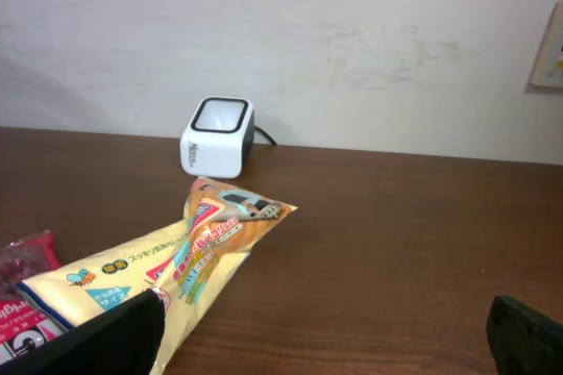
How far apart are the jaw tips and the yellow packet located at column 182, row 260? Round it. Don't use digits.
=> Twenty-three centimetres.
